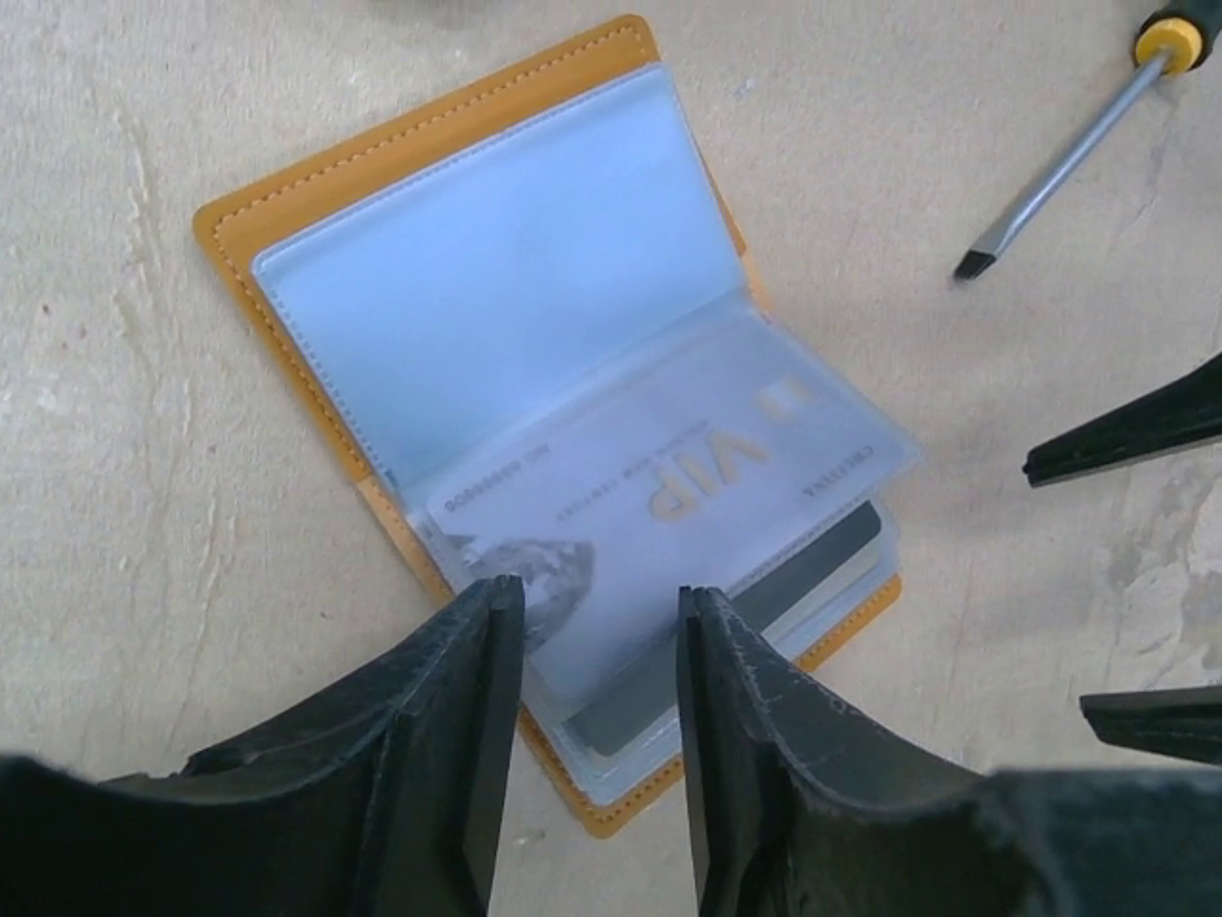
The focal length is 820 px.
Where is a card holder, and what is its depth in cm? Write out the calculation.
Location: (497, 247)
Endpoints: (311, 409), (700, 159)
Size in pixels = √((700 - 311)² + (409 - 159)²) = 462 px
Actual size ≈ 9.8 cm
Distance = focal length · actual size / size in pixels = 820 · 9.8 / 462 = 17.4 cm
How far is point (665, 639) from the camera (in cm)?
15.9
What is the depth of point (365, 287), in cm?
15.3
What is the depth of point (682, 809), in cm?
20.6
